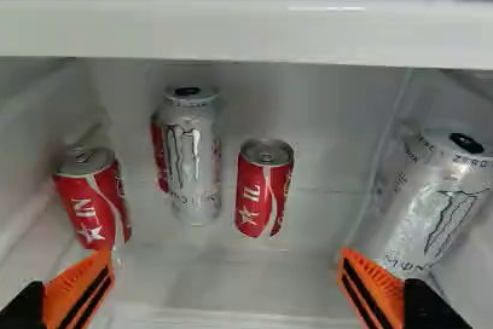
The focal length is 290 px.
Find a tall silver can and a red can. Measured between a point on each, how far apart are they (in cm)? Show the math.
Tall silver can: pixel (438, 174), depth ≈ 20.5 cm
Red can: pixel (266, 160), depth ≈ 28.2 cm
Gap across the image ≈ 11.3 cm
Depth gap = 28.2 - 20.5 = 7.7 cm
Distance = √(gap across the image² + depth gap²) = √(11.3² + 7.7²) = 13.7 cm
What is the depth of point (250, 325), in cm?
42.9
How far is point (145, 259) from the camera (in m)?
0.497
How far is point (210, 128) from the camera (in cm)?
27.3
